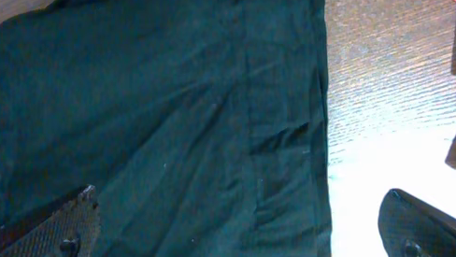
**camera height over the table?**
23.5 cm

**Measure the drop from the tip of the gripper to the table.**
14.6 cm

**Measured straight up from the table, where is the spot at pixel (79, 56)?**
0.0 cm

